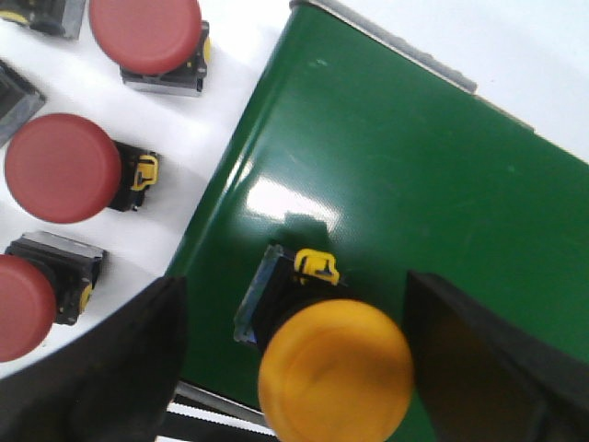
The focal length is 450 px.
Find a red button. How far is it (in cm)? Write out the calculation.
Location: (62, 163)
Edges: (63, 114), (63, 222)
Size in pixels = 222 - 114 = 108 px
Actual size ≈ 3.7 cm
Depth = focal length × actual size / size in pixels = 450 × 3.7 / 108 = 15.4 cm
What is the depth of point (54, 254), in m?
0.200
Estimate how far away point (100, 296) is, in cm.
23.5
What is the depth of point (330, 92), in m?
0.176
